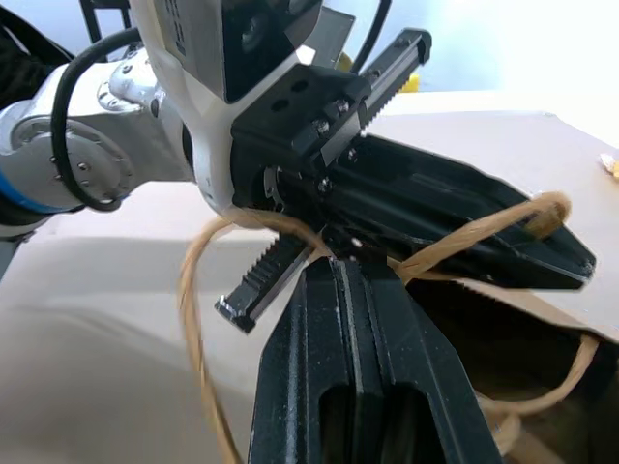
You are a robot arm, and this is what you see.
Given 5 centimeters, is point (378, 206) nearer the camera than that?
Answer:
No.
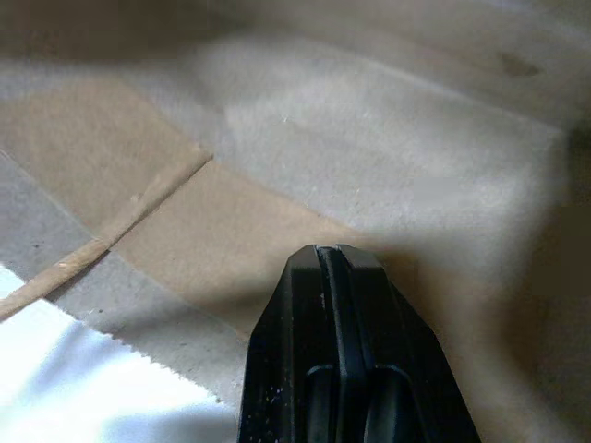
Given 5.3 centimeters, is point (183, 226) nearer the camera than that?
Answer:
No.
